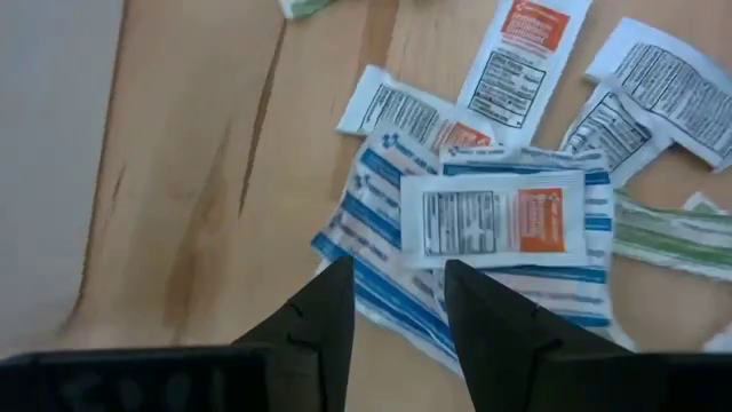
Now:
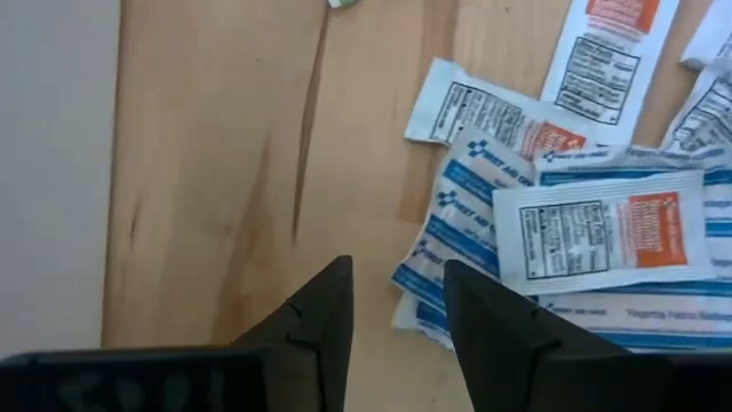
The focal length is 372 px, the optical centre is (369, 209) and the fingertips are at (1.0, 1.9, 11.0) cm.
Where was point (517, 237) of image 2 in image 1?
[418, 218]
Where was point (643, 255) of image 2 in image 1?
[526, 241]
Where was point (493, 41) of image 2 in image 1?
[420, 52]
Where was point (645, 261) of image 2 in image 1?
[528, 246]
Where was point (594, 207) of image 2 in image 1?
[486, 197]
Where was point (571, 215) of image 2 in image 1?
[466, 202]
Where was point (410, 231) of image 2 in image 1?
[330, 207]
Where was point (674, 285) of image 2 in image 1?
[552, 269]
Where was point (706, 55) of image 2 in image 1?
[604, 72]
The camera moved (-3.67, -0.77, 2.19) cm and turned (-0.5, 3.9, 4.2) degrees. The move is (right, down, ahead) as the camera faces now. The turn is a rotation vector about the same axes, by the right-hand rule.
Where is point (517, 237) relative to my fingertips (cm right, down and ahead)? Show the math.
Match in image 1: (418, 218)
Lens distortion: small
Without the rotation = (418, 218) rotated by (0.5, -3.9, -4.2) degrees = (393, 212)
Shift in x = 393 − 517 = -124 px
Pixels from centre = 393 − 369 = 24 px
Depth = (focal length × move right − pixels from centre × move ahead) / shift = (372 × (-3.67) − 24 × 2.19) / (-124) = (-1365.24 − 52.56) / (-124) = -1417.8 / (-124) = 11.4 cm
Right of the camera = (x − centre x) × depth / focal length = (517 − 369) × 11.4 / 372 = 4.5 cm
Down from the camera = (y − centre y) × depth / focal length = (237 − 209) × 11.4 / 372 = 0.9 cm
From the fingertips = (right, down, depth) − fingertips = (4.5, 0.9, 11.4) − (1.0, 1.9, 11.0) = (3.5, -1.0, 0.4) cm
If I closed now, would that point be between the fingertips? maybe
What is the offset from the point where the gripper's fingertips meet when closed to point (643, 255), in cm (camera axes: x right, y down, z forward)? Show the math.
Match in image 1: (526, 241)
Lens distortion: small
Without the rotation = (526, 241) rotated by (0.5, -3.9, -4.2) degrees = (499, 227)
Shift in x = 499 − 643 = -144 px
Pixels from centre = 499 − 369 = 130 px
Depth = (focal length × move right − pixels from centre × move ahead) / shift = (372 × (-3.67) − 130 × 2.19) / (-144) = (-1365.24 − 284.7) / (-144) = -1649.94 / (-144) = 11.5 cm
Right of the camera ≈ 8.6 cm
Down from the camera ≈ 1.5 cm
From the fingertips = (right, down, depth) − fingertips = (8.6, 1.5, 11.5) − (1.0, 1.9, 11.0) = (7.6, -0.4, 0.5) cm
If I closed now, would that point be between the fingertips? no
